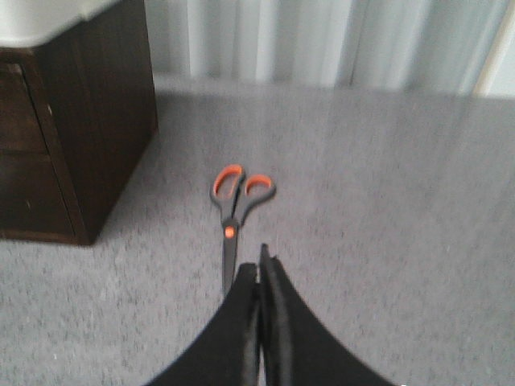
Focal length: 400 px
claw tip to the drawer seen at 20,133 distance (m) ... 0.28
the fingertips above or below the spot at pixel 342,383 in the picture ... above
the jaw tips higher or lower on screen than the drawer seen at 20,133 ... lower
